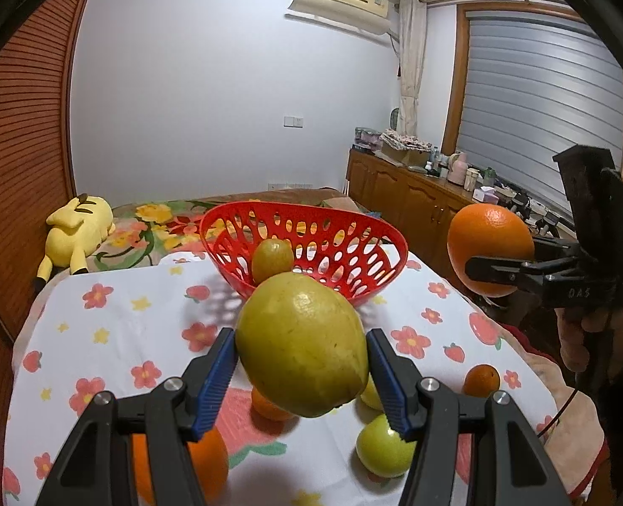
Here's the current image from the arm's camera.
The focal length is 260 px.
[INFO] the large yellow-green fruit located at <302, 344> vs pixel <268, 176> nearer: large yellow-green fruit located at <302, 344>
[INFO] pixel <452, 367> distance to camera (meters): 0.267
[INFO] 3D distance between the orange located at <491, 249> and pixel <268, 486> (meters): 0.250
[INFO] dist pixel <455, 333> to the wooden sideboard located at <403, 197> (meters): 1.603
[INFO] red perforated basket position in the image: <356, 235>
